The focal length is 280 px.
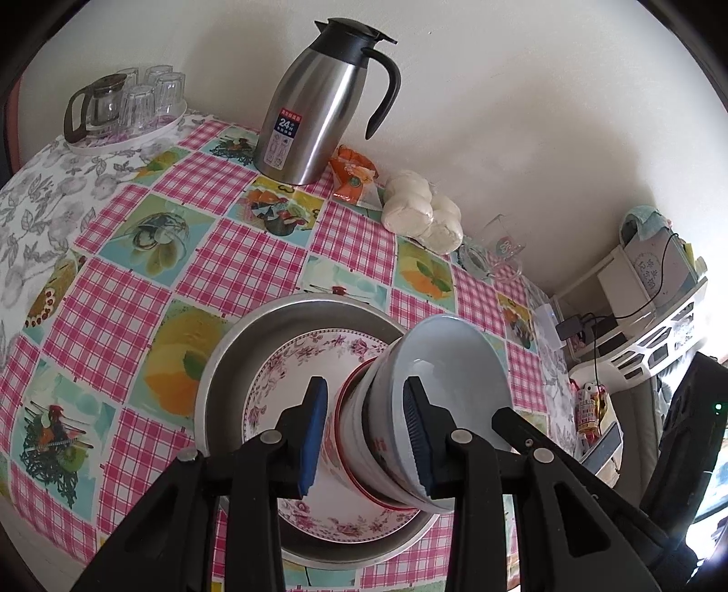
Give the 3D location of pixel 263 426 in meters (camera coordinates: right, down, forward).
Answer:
(-0.073, 0.084, 0.185)

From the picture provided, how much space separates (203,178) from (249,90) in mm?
253

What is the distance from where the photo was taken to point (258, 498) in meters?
0.050

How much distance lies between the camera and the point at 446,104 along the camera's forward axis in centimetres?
39.7

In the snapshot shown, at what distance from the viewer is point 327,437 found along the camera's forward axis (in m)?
0.163

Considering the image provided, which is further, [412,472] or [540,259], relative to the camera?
[540,259]

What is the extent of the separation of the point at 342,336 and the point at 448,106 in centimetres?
47.1

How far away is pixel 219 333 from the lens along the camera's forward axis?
245mm

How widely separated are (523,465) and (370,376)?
9.5 centimetres

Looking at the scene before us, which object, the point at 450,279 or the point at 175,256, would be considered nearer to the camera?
the point at 175,256

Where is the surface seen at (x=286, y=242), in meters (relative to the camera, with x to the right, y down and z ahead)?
(-0.097, -0.091, 0.338)

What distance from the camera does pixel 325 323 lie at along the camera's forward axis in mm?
243

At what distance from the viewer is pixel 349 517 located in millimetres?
178

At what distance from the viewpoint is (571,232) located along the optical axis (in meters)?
0.558

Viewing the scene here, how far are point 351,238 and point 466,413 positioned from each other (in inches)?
11.53

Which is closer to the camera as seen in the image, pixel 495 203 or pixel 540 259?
pixel 495 203

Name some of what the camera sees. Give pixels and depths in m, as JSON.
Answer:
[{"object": "steel pan", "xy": [237, 346], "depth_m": 0.188}, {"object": "floral plate", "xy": [291, 378], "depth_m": 0.220}]

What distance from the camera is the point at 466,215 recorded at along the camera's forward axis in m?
0.593
